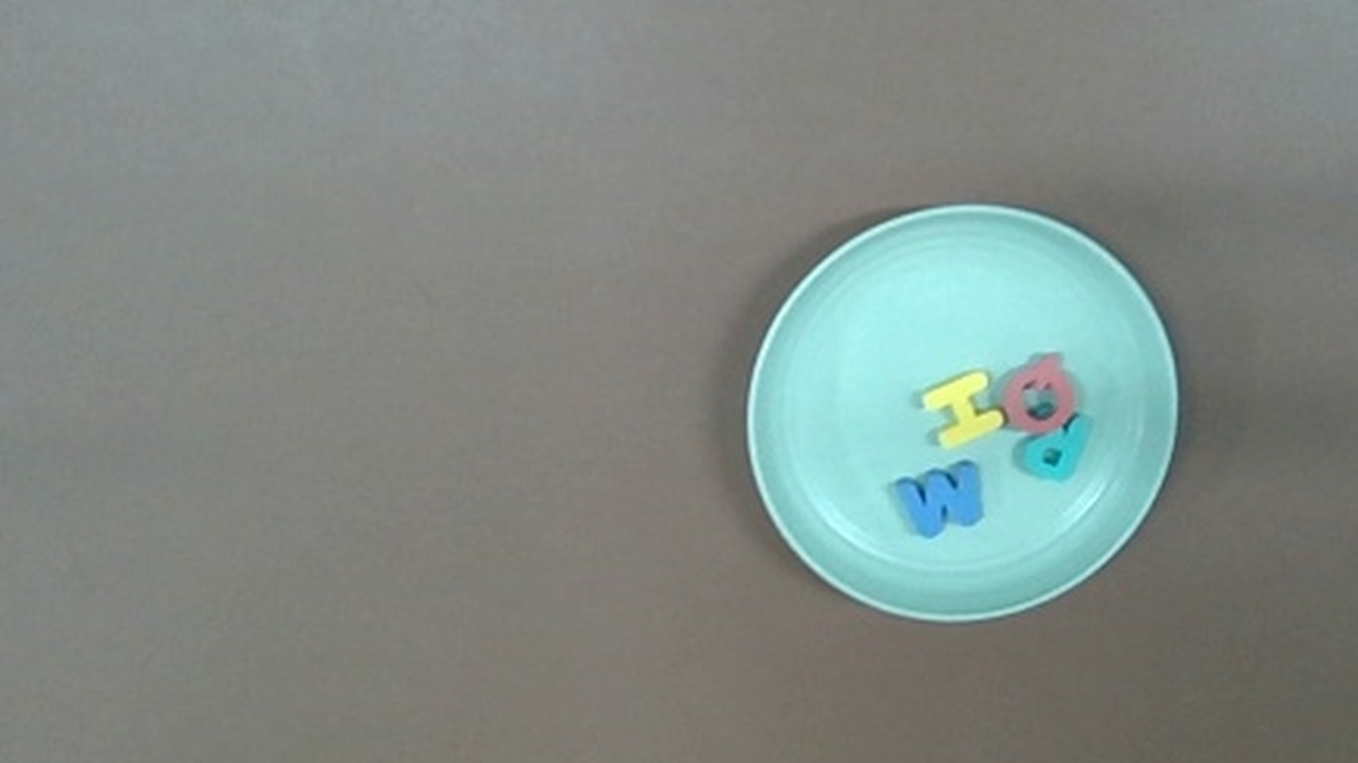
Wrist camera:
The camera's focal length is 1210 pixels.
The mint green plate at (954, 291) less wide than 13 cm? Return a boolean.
False
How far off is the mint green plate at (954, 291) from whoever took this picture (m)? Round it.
~0.56 m.
